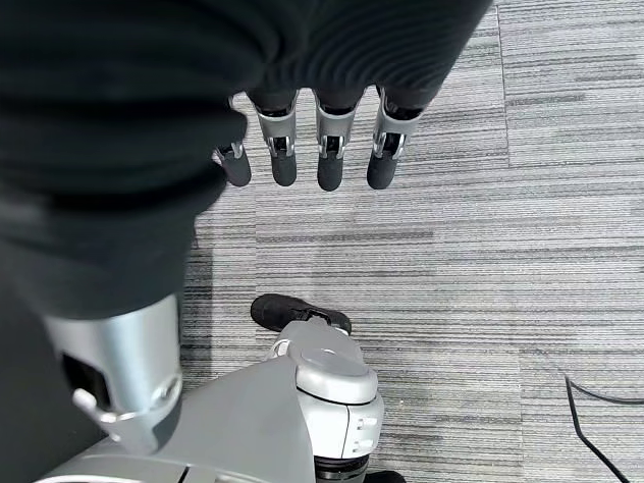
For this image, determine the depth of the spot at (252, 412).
Around 0.185 m
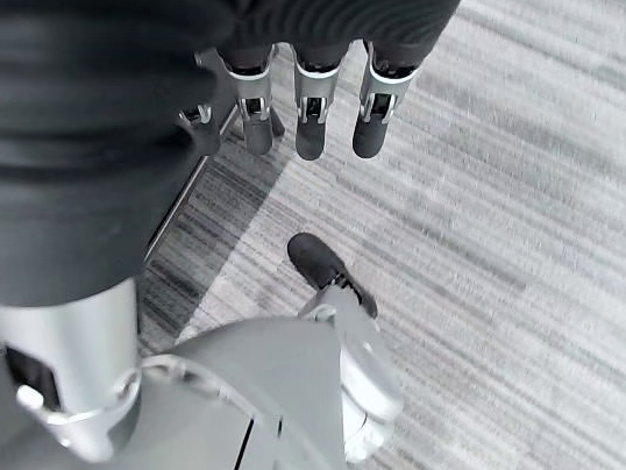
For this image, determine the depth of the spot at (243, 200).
Around 0.644 m
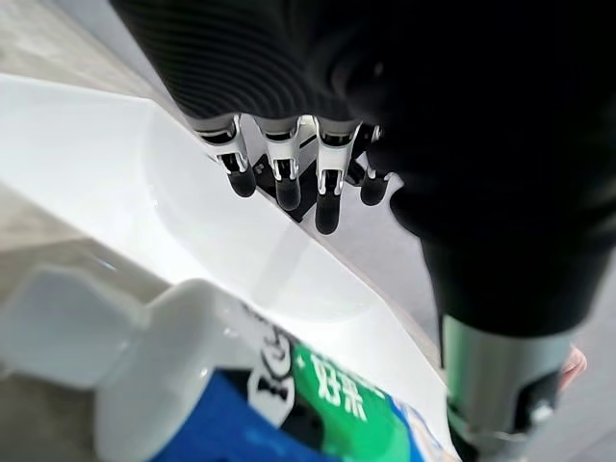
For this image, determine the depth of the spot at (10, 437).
Around 0.071 m
